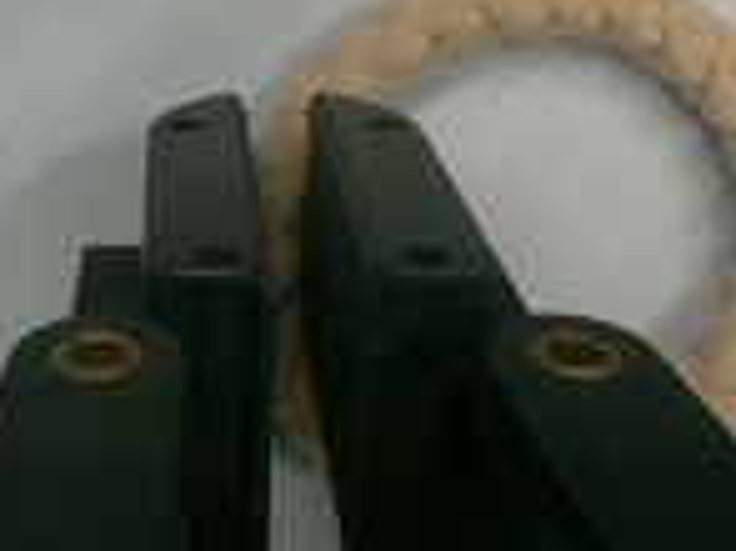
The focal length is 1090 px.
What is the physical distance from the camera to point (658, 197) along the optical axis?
120 mm

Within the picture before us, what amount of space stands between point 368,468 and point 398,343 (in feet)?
0.03

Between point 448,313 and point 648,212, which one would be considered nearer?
point 448,313

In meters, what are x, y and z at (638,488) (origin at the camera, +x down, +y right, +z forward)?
(0.012, 0.015, 0.065)

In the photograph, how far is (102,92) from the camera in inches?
4.52

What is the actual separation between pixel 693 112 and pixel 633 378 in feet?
0.18

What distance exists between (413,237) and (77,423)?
0.096 ft

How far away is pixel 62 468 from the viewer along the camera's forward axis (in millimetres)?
62

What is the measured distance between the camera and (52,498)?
6.0cm

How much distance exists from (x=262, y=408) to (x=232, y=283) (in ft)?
0.03

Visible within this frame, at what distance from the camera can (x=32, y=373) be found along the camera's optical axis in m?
0.07

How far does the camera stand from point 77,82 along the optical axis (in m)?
0.12

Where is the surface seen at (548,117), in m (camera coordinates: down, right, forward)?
(-0.017, 0.019, 0.119)

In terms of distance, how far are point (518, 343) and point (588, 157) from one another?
47 millimetres

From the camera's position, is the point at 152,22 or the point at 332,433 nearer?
the point at 332,433

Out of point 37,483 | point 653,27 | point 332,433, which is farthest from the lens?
point 653,27

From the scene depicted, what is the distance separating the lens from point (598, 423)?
2.77 inches

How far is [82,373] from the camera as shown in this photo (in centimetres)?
7.0

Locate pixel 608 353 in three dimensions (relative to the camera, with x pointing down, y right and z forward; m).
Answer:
(0.005, 0.016, 0.078)

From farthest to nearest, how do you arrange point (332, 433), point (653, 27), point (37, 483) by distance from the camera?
point (653, 27), point (332, 433), point (37, 483)

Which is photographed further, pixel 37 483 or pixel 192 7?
pixel 192 7

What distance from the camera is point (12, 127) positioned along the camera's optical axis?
11.3 cm
